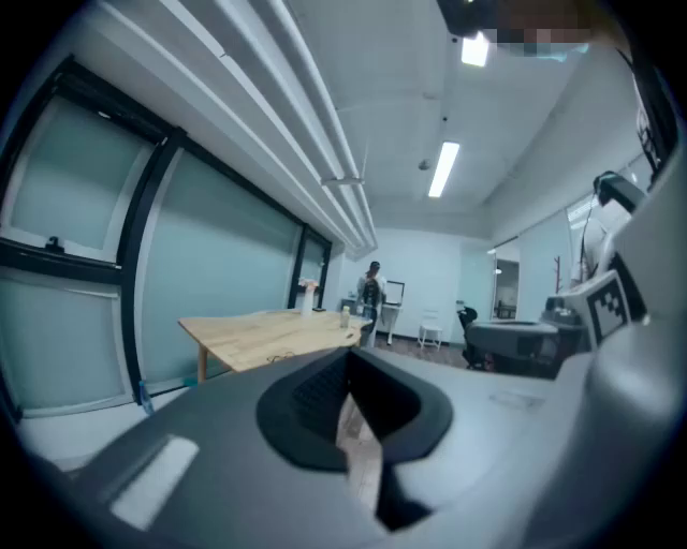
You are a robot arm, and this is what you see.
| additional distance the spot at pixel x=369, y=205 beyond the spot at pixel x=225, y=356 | 3.8 m |
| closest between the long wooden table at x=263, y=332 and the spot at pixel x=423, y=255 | The long wooden table at x=263, y=332 |
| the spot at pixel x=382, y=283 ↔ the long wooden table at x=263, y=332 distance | 2.3 m |
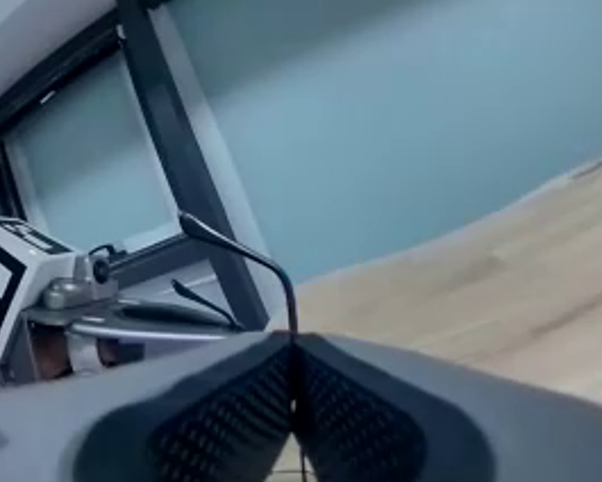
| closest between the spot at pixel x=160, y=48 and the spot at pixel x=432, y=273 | The spot at pixel x=432, y=273 |
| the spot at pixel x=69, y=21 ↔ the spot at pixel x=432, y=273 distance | 1.4 m |
